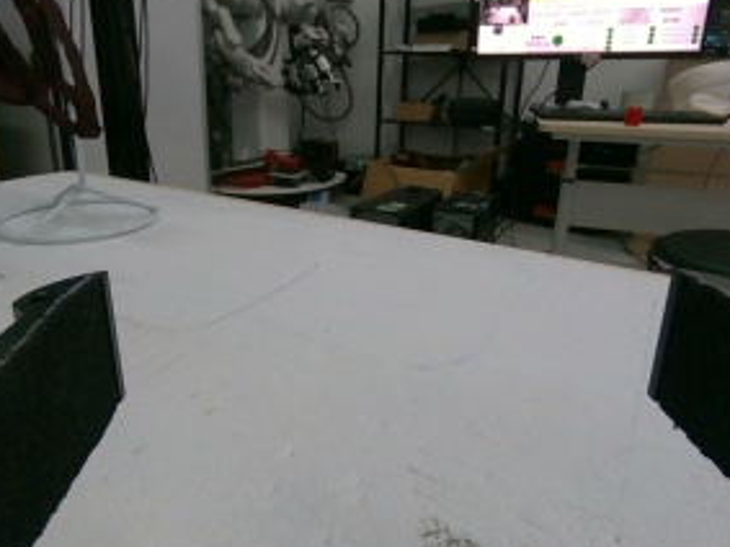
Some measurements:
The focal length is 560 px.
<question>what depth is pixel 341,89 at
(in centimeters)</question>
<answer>About 313.7 centimeters</answer>
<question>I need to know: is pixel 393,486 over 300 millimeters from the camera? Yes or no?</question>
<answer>No</answer>
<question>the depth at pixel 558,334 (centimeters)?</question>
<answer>About 30.4 centimeters</answer>
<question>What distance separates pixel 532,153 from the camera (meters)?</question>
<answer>About 2.758 meters</answer>
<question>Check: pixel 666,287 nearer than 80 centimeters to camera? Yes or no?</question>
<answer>Yes</answer>
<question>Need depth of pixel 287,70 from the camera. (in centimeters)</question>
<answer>About 278.4 centimeters</answer>
